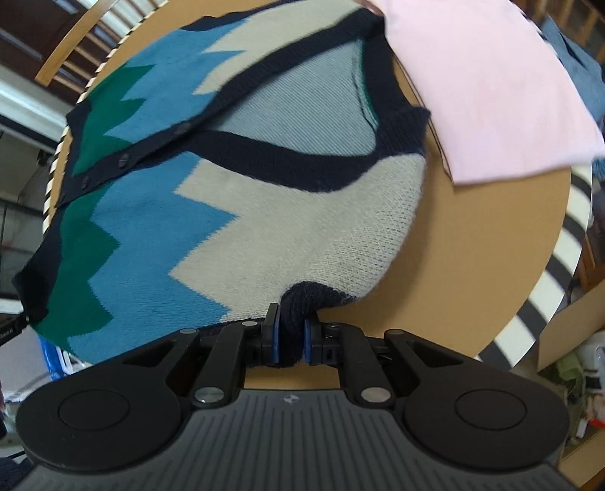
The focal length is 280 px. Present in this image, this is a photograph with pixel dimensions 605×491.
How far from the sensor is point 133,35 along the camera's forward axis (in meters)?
0.437

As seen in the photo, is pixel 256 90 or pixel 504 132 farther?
pixel 256 90

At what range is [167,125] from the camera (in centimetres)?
28.1

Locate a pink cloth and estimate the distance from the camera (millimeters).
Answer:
[484,83], 180 millimeters

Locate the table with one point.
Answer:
(473, 242)

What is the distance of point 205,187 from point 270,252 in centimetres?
10.3

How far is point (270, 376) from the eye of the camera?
0.610 ft

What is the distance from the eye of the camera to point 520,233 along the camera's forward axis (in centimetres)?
16.9

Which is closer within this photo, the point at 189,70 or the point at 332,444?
the point at 332,444

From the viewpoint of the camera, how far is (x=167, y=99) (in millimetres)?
294

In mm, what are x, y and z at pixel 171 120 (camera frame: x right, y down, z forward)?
(-139, -148, 281)

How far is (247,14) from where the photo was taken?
0.293 meters

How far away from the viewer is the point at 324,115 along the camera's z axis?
8.88 inches

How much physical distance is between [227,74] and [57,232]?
0.349 metres

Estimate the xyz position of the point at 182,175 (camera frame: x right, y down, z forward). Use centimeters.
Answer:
(-11.0, -7.3, 26.1)

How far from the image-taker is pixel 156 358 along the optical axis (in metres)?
0.076

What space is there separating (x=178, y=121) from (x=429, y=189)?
0.266m

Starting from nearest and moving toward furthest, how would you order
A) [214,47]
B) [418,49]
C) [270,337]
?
[270,337]
[418,49]
[214,47]

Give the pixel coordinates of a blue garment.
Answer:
[579, 64]

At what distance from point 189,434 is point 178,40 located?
491 millimetres
